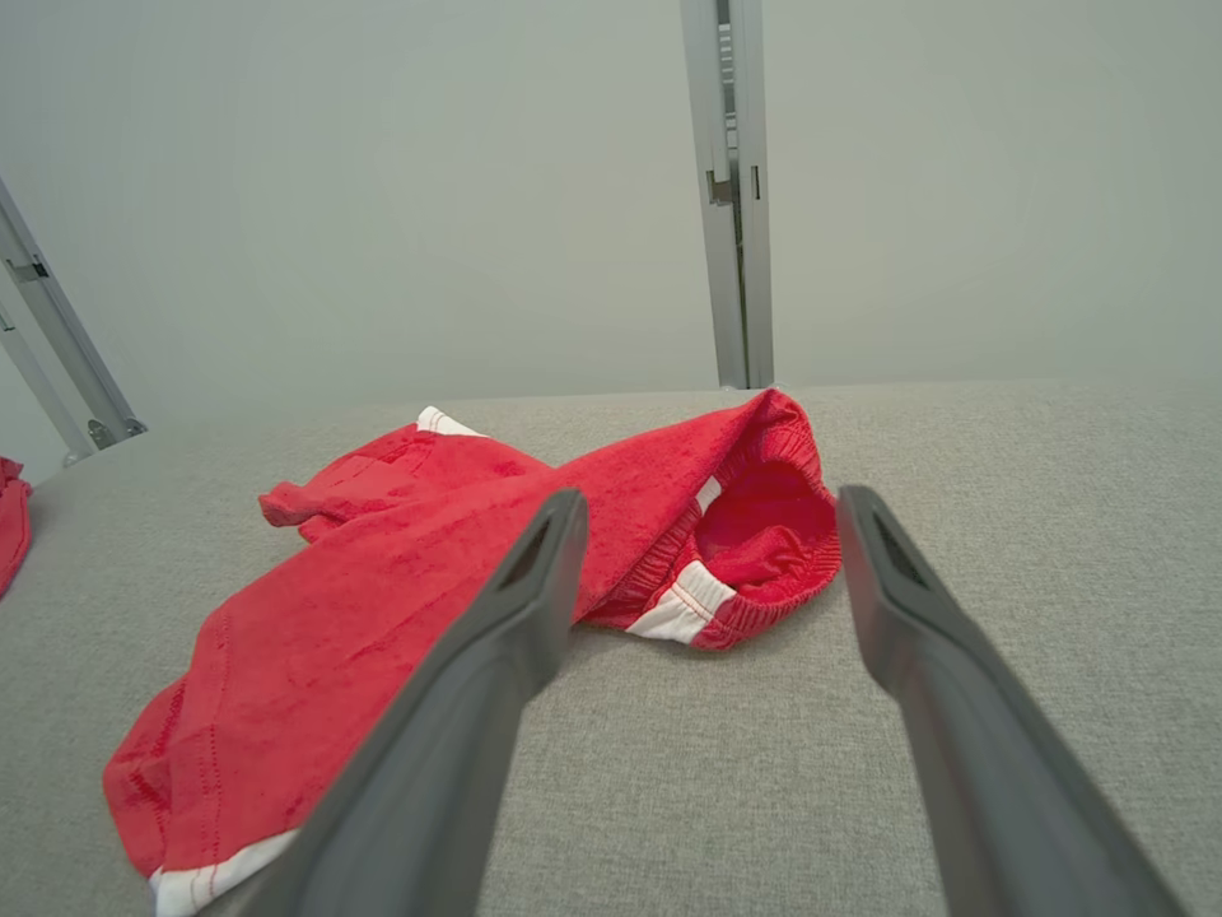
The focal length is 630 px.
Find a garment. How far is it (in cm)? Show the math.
Location: (301, 651)
Opposite edges: (113, 758), (804, 416)
Size in pixels = √((804 − 113)² + (758 − 416)²) = 771 px
Actual size ≈ 33.0 cm
Depth = focal length × actual size ÷ size in pixels = 630 × 33.0 ÷ 771 = 27.0 cm
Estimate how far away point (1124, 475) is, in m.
0.352
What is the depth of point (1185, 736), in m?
0.217
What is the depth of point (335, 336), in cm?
88.8
